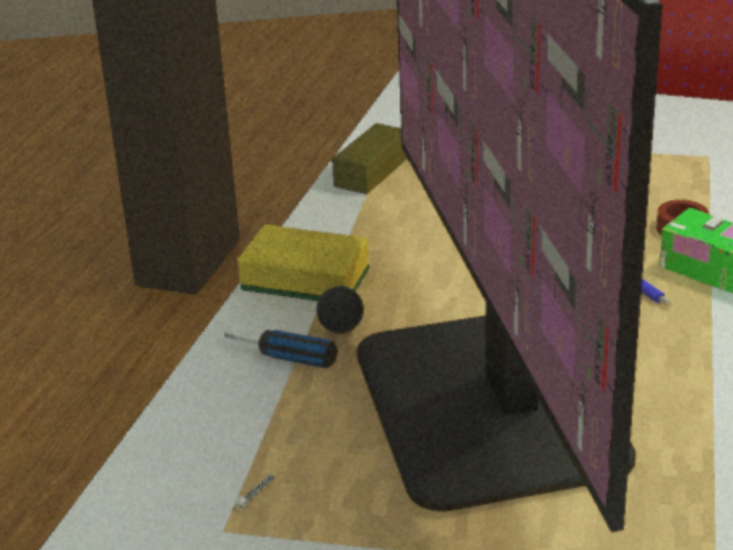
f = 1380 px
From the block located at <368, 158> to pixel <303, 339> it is 30 centimeters.
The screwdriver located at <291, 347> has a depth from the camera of 111 centimeters.
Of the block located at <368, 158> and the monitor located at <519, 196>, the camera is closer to the monitor.
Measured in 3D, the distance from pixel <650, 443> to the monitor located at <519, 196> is 25 centimeters.
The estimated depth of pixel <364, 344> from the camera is 112 centimeters.
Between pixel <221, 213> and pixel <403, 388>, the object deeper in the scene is pixel <221, 213>.
